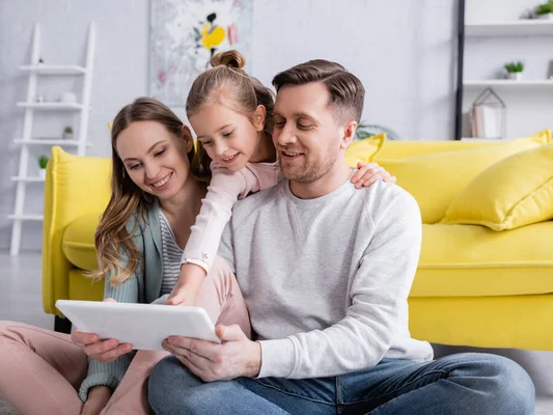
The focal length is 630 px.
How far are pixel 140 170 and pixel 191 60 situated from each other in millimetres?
3570

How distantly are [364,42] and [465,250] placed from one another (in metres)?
3.11

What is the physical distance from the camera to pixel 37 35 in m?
5.16

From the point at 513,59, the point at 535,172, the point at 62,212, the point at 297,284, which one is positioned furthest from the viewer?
the point at 513,59

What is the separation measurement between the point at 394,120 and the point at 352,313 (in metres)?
3.60

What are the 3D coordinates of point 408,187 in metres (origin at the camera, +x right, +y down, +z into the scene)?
(0.50, -0.08, 2.38)

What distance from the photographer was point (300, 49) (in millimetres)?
4790

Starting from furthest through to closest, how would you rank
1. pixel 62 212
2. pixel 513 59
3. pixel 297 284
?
pixel 513 59 > pixel 62 212 > pixel 297 284

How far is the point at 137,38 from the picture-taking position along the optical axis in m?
5.04

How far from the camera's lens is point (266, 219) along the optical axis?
1445 millimetres

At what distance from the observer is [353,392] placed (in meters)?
1.25

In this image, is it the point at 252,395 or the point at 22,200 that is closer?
the point at 252,395

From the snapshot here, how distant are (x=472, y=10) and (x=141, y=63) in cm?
256

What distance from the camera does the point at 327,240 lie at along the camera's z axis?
136 cm

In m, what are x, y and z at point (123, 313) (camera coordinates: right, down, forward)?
(-0.26, 0.18, 1.08)

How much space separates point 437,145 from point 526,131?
2105 millimetres

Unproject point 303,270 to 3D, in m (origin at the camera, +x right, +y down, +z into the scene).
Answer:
(0.06, 0.14, 1.35)

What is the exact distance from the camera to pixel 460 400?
3.69 ft

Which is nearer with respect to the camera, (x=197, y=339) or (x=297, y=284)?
(x=197, y=339)

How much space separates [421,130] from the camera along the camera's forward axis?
4.59 m

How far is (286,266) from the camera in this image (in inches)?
54.3

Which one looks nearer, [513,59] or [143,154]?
[143,154]

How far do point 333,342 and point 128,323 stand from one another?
377mm
